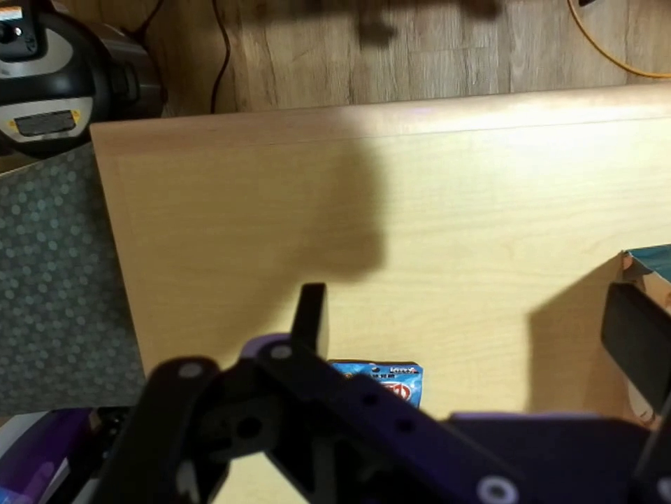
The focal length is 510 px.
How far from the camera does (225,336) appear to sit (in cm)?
47.9

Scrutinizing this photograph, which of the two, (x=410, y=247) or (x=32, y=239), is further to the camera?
(x=32, y=239)

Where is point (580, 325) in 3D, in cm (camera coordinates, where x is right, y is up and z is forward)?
(21.7, -6.5, 44.0)

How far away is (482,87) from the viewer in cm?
112.7

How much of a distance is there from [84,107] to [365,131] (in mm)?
750

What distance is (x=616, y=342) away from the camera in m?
0.148

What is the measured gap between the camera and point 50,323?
83.6 centimetres

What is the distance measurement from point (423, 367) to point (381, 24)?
34.64 inches

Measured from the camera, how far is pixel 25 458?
3.867 ft

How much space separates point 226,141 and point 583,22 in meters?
0.981

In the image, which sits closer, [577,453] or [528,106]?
[577,453]

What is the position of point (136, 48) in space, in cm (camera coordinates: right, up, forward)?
(-41.5, 42.7, 111.3)

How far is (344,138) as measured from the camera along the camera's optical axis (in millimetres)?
418

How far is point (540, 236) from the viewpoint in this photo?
42.2cm

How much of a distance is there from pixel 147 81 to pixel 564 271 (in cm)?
96.5

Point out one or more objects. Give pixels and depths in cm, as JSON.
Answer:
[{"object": "table", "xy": [454, 189], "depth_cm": 41.9}]

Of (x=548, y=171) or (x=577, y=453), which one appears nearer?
(x=577, y=453)

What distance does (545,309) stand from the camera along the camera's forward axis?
0.440 metres
